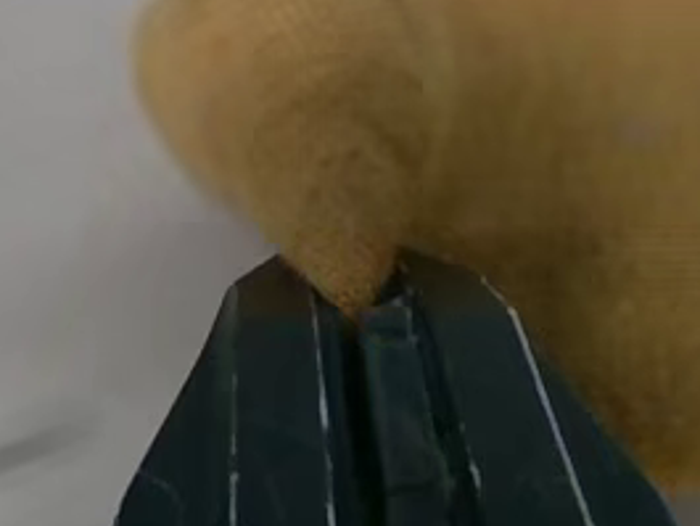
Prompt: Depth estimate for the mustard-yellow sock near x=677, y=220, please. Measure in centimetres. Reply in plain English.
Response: The z-distance from the camera to the mustard-yellow sock near x=677, y=220 is 10.4 centimetres.

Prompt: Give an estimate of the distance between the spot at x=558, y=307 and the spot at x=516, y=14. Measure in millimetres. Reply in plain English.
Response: The real-world distance between the spot at x=558, y=307 and the spot at x=516, y=14 is approximately 32 millimetres.

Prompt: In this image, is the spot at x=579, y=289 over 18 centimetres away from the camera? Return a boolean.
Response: False

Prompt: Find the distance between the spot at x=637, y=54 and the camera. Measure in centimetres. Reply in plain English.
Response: The z-distance from the camera to the spot at x=637, y=54 is 11.1 centimetres.

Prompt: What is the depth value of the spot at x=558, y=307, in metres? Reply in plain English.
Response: The depth of the spot at x=558, y=307 is 0.099 metres.

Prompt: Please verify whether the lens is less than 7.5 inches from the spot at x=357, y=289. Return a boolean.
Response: True

